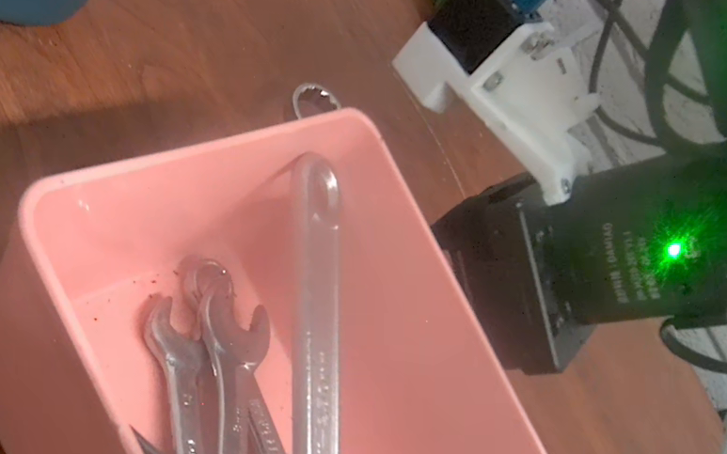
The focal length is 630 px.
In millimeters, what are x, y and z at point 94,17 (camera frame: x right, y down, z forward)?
(-122, -90, 280)

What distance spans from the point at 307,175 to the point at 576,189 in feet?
0.358

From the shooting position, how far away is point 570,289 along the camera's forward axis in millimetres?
283

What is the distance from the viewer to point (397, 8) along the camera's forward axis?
20.20 inches

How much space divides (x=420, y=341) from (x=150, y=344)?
0.105m

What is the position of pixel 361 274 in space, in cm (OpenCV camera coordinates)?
(-0.3, 1.9, 26.4)

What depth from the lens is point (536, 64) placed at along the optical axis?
0.310 metres

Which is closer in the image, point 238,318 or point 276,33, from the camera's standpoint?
point 238,318

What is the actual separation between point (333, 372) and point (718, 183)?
0.140 meters

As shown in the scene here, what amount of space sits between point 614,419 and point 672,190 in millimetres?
299

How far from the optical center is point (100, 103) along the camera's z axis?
0.857 ft

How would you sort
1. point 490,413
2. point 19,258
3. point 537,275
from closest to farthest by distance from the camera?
point 19,258 < point 490,413 < point 537,275

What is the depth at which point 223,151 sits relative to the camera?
0.648 ft

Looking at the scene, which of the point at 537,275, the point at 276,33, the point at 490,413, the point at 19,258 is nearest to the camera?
the point at 19,258

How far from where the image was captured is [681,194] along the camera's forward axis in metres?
0.260

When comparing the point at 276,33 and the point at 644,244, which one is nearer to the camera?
the point at 644,244

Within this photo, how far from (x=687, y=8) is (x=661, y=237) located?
76 mm

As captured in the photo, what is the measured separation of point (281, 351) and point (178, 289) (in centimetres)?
5.5

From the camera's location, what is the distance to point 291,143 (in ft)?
0.753

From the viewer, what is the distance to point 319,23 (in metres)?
0.423

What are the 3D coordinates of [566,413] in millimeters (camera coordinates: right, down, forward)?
(127, 118, 460)

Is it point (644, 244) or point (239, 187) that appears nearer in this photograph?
point (239, 187)

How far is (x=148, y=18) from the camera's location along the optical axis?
307 mm
